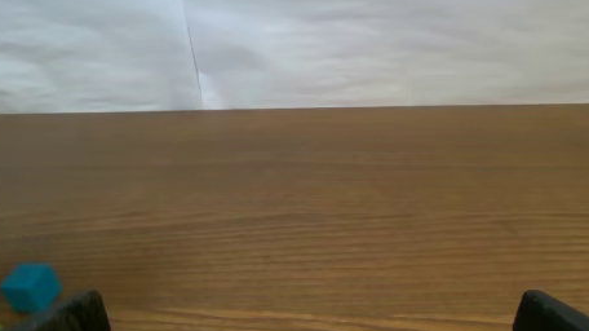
> How far are you from the blue cube located at x=31, y=286? Measure from the fingertips.
31.0 centimeters.
